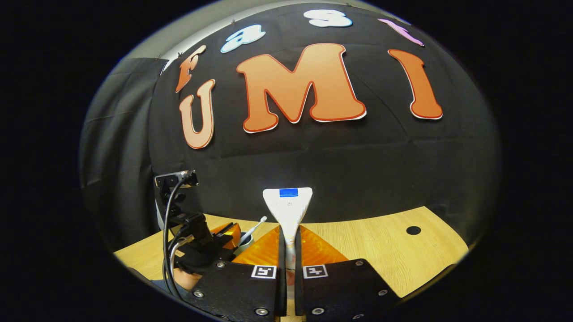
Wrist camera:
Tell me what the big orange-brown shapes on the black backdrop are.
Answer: They are cutout letters spelling "UMI".
Which of the spot at pixel (386, 213) and the desktop located at (380, 251) is at the greater distance from the camera?
Answer: spot at pixel (386, 213)
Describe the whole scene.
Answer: A round fisheye view shows a gripper with orange fingers and black-and-white square markers holding a pale, wedge-shaped object above a light wooden table. Behind it hangs a black cloth with colorful letters spelling "Fast UMI". A black device with cables stands on the left.
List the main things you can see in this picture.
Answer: There is a black gripper with orange fingers, a white object with a blue patch, a wooden table, a black cloth backdrop, colorful cutout letters, and a black device with cables.
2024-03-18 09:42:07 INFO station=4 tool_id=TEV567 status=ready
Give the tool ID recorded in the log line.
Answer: TEV567
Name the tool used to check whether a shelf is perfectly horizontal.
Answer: A spirit level
